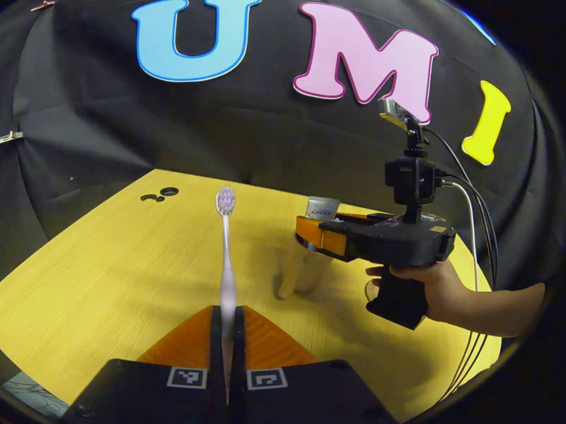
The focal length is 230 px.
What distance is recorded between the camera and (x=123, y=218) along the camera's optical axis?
1.333 ft

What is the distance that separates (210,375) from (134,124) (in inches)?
26.91

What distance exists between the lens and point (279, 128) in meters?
0.524

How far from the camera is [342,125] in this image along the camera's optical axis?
503 mm

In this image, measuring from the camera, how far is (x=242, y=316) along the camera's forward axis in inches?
4.80

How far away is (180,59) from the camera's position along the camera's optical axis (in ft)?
1.234

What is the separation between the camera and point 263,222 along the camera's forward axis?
517 millimetres

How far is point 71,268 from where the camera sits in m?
0.250

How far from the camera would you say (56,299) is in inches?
7.40

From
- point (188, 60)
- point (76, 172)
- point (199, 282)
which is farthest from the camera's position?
point (76, 172)

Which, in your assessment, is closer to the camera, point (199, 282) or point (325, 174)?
point (199, 282)

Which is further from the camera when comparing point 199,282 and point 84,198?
point 84,198

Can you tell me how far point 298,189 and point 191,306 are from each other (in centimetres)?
47.4

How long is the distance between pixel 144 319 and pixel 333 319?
28.2 cm

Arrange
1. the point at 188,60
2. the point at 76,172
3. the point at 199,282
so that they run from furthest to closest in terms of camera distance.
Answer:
the point at 76,172 → the point at 188,60 → the point at 199,282

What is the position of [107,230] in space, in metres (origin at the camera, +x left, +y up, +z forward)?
(0.355, -0.044, 0.361)

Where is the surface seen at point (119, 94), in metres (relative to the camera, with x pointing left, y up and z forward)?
(0.422, 0.378, 0.420)

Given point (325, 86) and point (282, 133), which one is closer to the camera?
point (325, 86)

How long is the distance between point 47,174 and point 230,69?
64.5 centimetres

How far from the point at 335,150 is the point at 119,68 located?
632mm

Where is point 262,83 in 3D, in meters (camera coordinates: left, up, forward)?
(0.028, 0.331, 0.439)

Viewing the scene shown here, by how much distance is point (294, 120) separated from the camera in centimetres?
50.4

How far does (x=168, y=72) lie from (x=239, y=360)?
60.9 cm
